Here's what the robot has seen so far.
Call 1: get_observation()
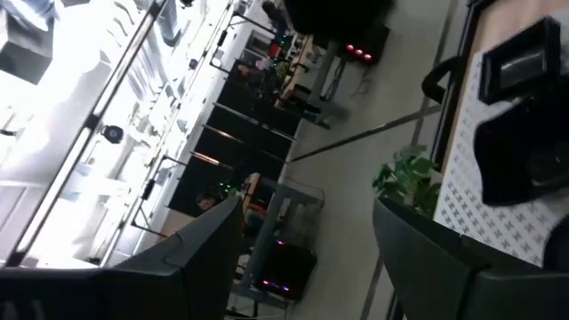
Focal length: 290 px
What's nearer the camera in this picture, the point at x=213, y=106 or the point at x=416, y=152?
The point at x=416, y=152.

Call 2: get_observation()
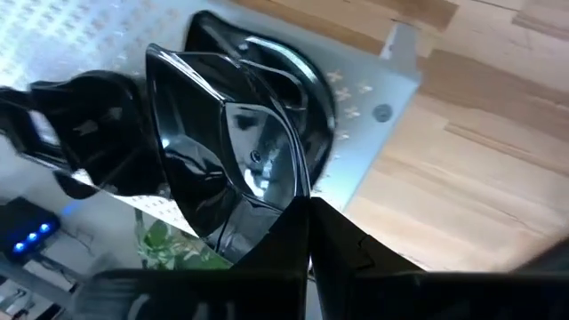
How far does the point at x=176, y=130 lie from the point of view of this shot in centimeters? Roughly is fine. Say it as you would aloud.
Eleven centimetres.

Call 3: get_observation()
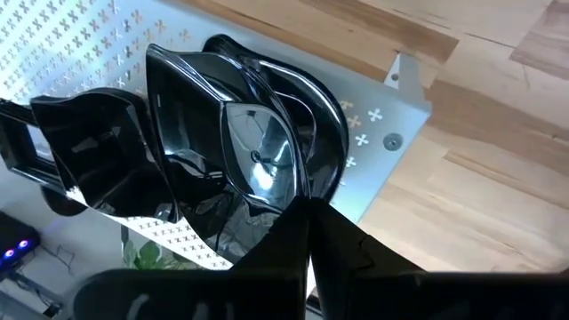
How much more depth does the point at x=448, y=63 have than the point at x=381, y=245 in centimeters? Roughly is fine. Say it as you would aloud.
Seventeen centimetres.

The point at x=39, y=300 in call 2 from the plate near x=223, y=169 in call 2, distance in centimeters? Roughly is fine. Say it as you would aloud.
Three hundred fifty-one centimetres.

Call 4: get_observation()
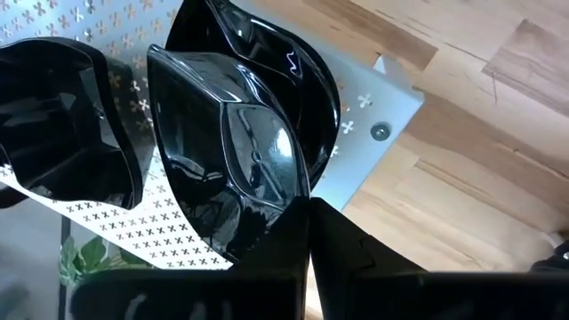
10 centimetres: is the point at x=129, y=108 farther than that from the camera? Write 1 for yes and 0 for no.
1

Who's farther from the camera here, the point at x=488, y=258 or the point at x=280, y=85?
The point at x=488, y=258.

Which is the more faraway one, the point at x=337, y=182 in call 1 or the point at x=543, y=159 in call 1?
The point at x=337, y=182 in call 1.

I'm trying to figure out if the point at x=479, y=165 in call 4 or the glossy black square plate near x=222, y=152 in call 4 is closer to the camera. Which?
The glossy black square plate near x=222, y=152 in call 4.

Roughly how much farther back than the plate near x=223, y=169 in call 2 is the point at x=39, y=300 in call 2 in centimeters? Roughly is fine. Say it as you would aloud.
Two hundred forty-four centimetres.

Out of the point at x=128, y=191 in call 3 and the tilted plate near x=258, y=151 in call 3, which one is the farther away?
The point at x=128, y=191 in call 3.

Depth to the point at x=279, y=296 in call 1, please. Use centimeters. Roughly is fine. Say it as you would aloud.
Two hundred eighty-five centimetres.

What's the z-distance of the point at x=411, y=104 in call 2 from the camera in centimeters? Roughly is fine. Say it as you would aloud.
Twenty-eight centimetres.

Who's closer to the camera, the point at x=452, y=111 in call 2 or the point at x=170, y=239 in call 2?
The point at x=452, y=111 in call 2.

